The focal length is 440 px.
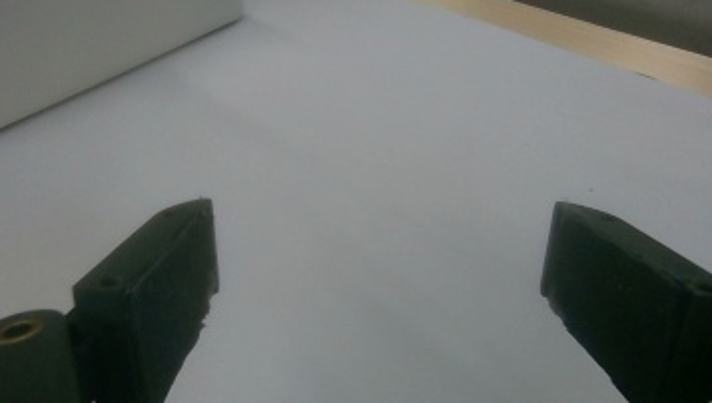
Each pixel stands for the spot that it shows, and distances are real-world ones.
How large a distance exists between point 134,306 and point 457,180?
22.3 centimetres

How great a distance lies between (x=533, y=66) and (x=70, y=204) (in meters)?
0.341

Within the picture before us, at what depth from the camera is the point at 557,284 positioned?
94 mm

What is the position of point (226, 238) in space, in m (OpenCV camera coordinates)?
(-0.073, 0.021, 0.241)

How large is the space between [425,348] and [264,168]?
0.487ft

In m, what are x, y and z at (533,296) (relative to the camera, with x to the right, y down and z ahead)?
(0.085, 0.046, 0.212)

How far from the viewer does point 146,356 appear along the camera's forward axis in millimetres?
67

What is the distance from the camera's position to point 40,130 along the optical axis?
310 mm

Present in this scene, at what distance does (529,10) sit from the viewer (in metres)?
0.437

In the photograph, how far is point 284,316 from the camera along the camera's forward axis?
0.209m

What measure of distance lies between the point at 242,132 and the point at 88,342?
0.817ft

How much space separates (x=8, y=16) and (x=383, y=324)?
1.015ft

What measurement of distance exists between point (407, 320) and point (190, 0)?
1.044 ft

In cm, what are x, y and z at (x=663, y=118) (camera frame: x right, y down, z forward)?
(20.4, -5.5, 29.2)

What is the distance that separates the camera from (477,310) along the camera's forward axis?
208 mm

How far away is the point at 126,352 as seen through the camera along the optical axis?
0.212 ft

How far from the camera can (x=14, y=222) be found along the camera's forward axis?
254 millimetres

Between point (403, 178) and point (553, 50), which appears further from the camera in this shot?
point (553, 50)

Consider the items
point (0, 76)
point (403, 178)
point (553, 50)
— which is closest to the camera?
point (403, 178)

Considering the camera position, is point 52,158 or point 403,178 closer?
point 403,178

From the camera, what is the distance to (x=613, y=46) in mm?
389

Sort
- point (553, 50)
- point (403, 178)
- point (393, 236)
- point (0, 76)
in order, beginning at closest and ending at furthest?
1. point (393, 236)
2. point (403, 178)
3. point (0, 76)
4. point (553, 50)

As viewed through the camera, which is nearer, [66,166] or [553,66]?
[66,166]
